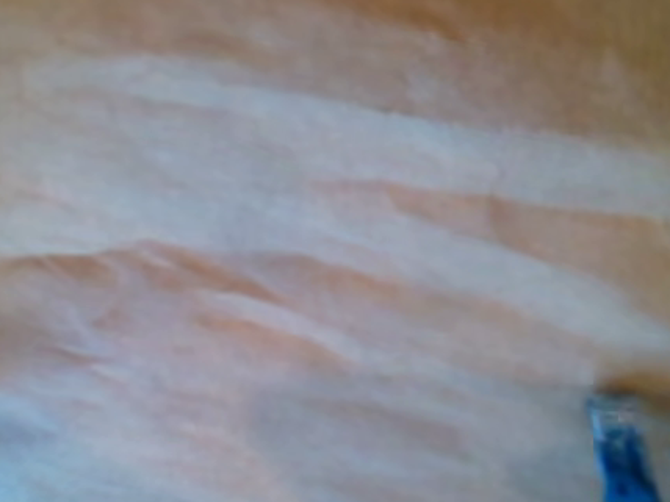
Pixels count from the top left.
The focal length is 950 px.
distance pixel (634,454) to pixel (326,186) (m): 0.11
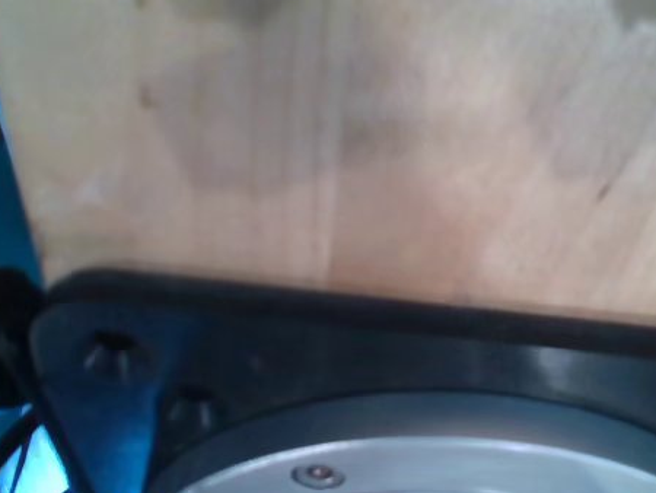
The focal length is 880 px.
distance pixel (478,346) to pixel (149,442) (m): 0.06
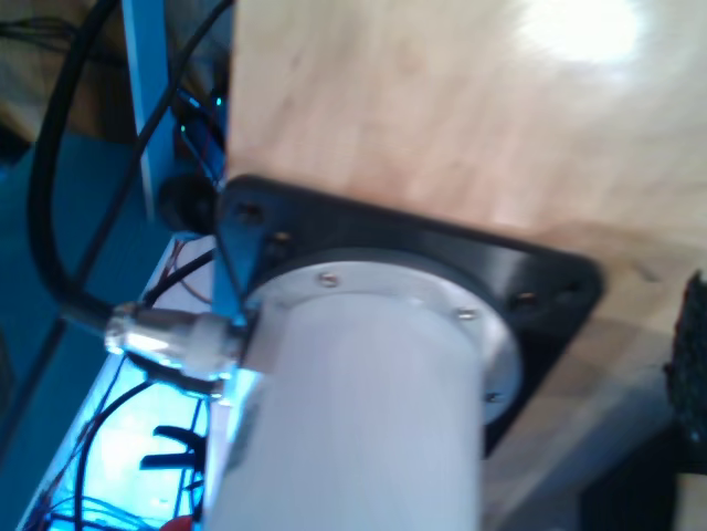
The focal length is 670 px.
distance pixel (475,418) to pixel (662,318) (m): 0.08
